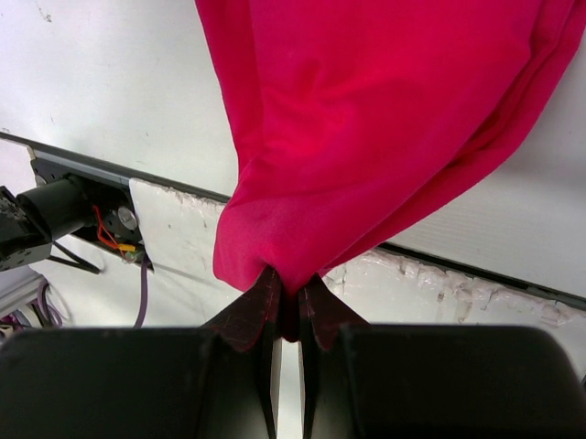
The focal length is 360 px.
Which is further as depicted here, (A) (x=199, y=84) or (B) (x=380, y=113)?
(A) (x=199, y=84)

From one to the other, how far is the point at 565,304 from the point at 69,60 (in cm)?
44.7

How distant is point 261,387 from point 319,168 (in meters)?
0.14

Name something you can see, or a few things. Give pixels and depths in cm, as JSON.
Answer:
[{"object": "shirt", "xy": [366, 138], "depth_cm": 19.0}]

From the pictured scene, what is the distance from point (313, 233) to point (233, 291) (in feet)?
0.83

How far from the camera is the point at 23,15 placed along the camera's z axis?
0.35 meters

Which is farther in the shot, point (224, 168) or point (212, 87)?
point (224, 168)

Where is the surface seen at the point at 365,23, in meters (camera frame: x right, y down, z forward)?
(0.039, -0.100, 0.183)

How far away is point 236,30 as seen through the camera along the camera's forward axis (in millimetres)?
221

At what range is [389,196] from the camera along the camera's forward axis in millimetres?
162

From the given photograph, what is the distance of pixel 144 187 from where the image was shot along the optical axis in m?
0.37

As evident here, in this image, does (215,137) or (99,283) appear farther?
(99,283)

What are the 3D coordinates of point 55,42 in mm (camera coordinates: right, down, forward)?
(-226, -169, 344)

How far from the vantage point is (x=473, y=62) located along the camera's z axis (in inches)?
6.34

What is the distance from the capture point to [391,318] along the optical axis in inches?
10.83

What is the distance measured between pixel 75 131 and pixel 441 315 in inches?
16.06

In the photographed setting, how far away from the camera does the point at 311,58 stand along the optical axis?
0.666 feet

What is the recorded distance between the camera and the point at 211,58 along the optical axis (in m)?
0.23
